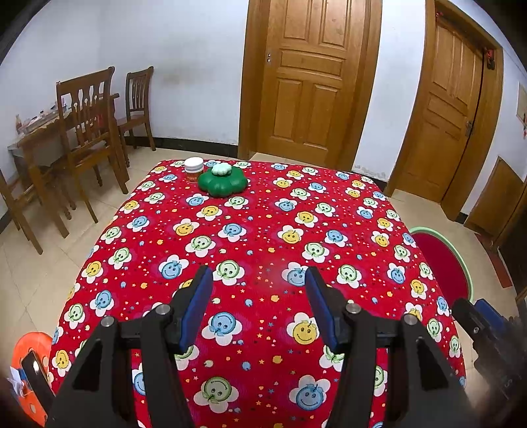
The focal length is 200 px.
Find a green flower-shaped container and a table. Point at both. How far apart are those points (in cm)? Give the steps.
Green flower-shaped container: pixel (223, 184), depth ≈ 35.7 cm
Table: pixel (263, 210), depth ≈ 33.9 cm
Offset across the image ≈ 8.7 cm
Depth offset = 35.7 - 33.9 = 1.8 cm
Total distance = sqrt(offset across the image^2 + depth offset^2) = sqrt(8.7^2 + 1.8^2) = 8.9 cm
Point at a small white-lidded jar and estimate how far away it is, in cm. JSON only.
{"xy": [193, 169], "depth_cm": 37.3}
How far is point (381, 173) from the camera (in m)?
1.444
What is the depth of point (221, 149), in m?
1.752
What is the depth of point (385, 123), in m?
1.183
